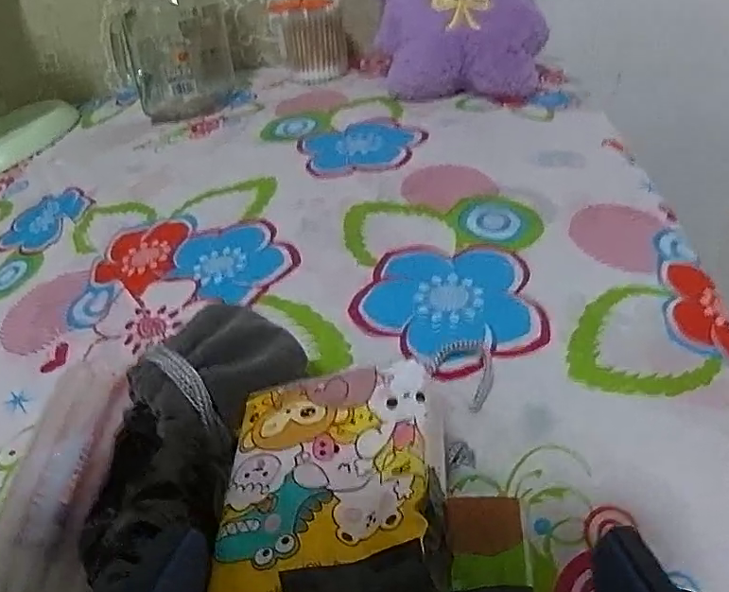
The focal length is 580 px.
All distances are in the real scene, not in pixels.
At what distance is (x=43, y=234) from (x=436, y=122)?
0.275m

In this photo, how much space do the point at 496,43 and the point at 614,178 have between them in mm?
161

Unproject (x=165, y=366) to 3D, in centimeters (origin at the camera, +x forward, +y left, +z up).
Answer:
(16.6, 5.9, -2.0)

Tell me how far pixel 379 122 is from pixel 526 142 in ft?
0.346

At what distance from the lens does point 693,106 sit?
55.0 centimetres

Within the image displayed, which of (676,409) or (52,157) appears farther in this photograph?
(52,157)

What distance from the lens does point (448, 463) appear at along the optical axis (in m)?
0.175

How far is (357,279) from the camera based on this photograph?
10.07 inches

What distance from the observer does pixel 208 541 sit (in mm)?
117

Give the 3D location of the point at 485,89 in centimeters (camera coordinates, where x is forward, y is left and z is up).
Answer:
(42.6, -9.0, 16.2)

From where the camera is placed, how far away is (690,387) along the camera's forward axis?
7.39 inches

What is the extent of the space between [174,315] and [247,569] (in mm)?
164

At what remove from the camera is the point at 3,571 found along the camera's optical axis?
0.139 meters

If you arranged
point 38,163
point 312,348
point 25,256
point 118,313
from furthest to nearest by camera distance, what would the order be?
point 38,163
point 25,256
point 118,313
point 312,348

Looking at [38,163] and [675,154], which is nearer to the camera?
[38,163]

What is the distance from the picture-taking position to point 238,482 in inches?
5.01

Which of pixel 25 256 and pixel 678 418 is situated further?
pixel 25 256

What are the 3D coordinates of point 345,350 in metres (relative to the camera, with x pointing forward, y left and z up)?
(0.221, 0.007, -0.021)

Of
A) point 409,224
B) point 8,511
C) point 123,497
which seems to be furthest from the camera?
point 409,224

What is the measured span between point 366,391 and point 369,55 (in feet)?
1.606

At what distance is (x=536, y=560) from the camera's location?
0.145 meters

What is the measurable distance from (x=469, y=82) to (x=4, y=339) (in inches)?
14.29

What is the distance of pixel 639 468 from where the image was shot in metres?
0.164
